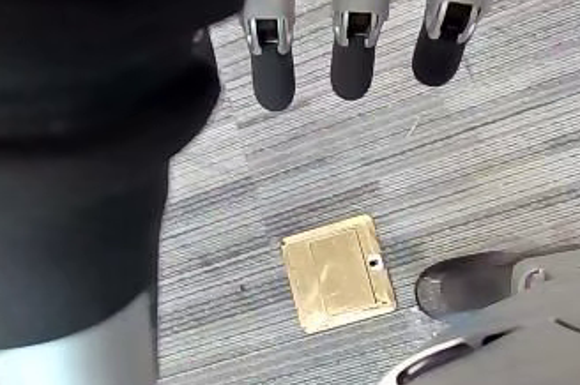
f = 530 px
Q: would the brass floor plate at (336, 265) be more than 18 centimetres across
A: No.
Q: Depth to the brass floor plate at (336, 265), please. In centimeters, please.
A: 61.7
